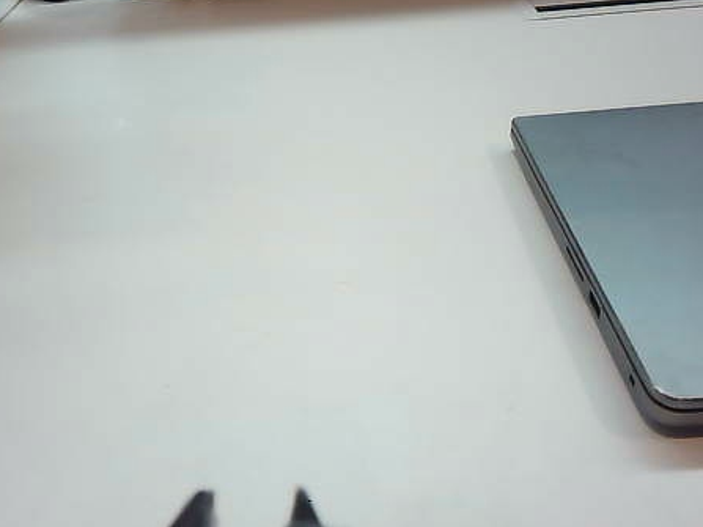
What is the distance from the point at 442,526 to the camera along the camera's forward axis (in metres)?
0.252

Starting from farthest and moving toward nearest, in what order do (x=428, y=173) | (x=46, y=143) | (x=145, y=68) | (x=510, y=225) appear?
1. (x=145, y=68)
2. (x=46, y=143)
3. (x=428, y=173)
4. (x=510, y=225)

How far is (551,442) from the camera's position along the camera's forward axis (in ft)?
0.907

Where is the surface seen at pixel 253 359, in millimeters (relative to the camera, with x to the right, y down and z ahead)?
(-44, 43, 320)

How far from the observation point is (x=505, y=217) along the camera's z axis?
0.393 meters

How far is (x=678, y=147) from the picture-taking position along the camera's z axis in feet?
1.323

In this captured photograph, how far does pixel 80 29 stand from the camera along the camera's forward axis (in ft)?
2.257

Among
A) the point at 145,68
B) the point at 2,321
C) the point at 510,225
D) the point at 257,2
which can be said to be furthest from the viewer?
the point at 257,2

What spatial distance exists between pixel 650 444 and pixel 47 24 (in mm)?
679

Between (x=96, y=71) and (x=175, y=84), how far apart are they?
8.3 cm

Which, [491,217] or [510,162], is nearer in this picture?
[491,217]

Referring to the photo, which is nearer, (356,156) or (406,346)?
(406,346)

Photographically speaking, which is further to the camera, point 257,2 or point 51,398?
point 257,2

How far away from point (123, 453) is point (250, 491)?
56 mm

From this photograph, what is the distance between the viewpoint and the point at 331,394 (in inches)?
11.86

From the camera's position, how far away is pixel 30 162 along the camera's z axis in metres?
0.478

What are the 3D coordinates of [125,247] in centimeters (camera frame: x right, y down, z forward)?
(-12.6, -0.9, 39.4)

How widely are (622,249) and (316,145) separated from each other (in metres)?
0.213

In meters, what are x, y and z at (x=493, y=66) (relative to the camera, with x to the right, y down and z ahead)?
(0.110, -0.153, 0.553)

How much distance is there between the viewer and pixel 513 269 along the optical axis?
35.8 centimetres

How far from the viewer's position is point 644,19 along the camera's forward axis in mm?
607

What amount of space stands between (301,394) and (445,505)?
0.076 metres

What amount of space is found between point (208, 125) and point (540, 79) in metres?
0.246
